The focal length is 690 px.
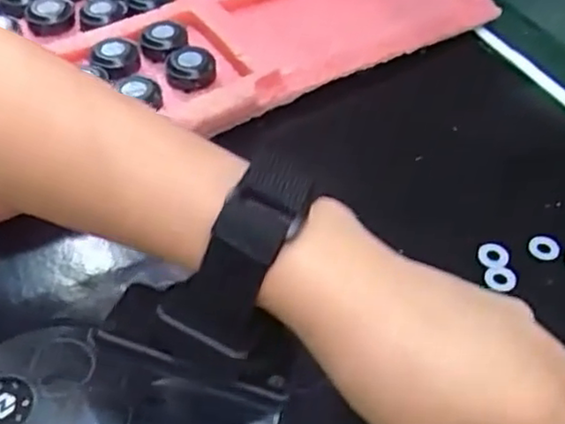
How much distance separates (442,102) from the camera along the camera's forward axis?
41.3cm

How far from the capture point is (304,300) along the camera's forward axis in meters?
0.212

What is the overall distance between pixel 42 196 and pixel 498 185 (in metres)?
0.242

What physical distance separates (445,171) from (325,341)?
197 millimetres

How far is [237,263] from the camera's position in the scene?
0.217 metres

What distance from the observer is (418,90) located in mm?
423

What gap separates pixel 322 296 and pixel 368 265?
0.022 metres

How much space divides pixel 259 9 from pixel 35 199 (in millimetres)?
250

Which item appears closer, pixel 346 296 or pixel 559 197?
pixel 346 296

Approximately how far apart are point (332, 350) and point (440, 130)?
8.66 inches

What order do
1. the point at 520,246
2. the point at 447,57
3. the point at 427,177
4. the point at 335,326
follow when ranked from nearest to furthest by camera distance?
the point at 335,326, the point at 520,246, the point at 427,177, the point at 447,57

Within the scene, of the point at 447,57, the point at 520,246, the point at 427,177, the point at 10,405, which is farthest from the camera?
the point at 447,57

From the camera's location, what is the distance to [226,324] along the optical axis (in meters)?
0.237

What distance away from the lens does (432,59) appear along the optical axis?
442 millimetres

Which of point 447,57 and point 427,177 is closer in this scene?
point 427,177

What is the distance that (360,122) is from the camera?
16.09 inches

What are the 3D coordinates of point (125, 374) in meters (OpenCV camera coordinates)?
(-0.065, 0.068, 0.282)

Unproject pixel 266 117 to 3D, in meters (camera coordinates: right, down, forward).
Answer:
(-0.010, -0.055, 0.397)

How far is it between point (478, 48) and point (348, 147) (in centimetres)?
11.9

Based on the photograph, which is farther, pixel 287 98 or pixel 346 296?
pixel 287 98

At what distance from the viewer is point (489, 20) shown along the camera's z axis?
0.465 metres

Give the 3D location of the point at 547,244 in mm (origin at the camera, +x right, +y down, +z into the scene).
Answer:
(131, 16, 343)

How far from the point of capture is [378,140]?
1.322 ft
